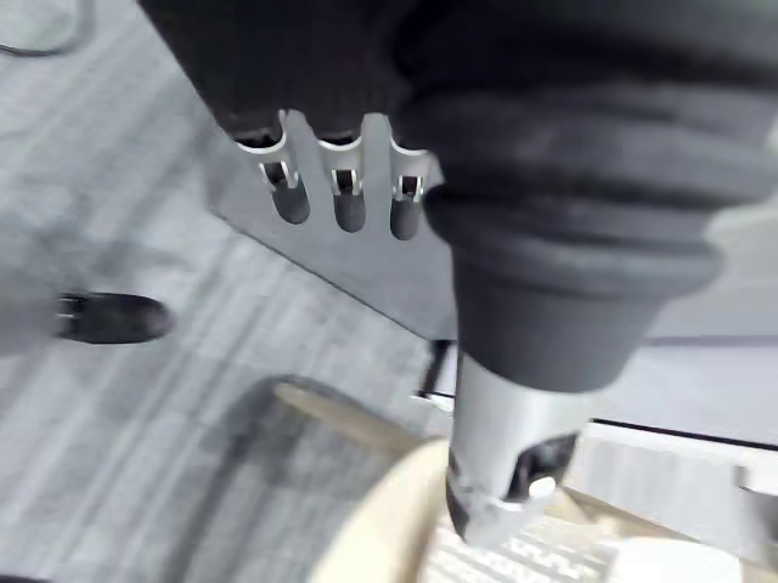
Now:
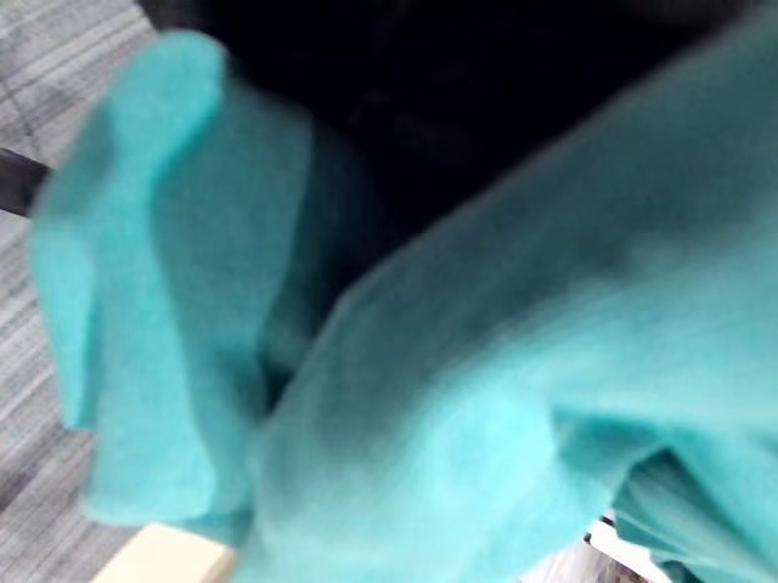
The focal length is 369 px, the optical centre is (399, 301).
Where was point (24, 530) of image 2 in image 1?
out of view
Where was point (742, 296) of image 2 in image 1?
out of view
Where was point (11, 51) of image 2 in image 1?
[75, 215]
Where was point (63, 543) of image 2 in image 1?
out of view
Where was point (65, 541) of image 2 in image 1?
out of view
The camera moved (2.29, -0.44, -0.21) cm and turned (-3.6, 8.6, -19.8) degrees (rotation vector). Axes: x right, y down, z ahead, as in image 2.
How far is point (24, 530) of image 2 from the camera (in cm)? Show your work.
In image 1: out of view, so can't triangulate
Depth by eye ≈ 51.5 cm
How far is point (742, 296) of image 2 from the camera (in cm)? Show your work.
In image 1: out of view, so can't triangulate
Depth by eye ≈ 3.1 cm
